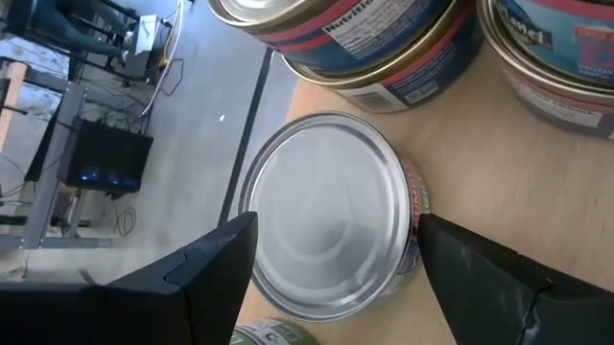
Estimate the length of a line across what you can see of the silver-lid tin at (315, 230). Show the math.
True span ≈ 7.5 cm
Edge pixels: (258, 288), (394, 151)
Apparent span = √((394 - 258)² + (288 - 151)²) = 193 px
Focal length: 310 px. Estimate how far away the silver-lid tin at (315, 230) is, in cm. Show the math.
Distance from the camera = focal length · true span / apparent span = 310 · 7.5 / 193 = 12.0 cm
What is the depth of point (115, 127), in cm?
212.4
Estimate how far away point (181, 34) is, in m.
2.291
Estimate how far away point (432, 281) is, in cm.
9.7
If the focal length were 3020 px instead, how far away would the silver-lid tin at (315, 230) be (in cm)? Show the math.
Distance from the camera = focal length · true span / apparent span = 3020 · 7.5 / 193 = 117.4 cm
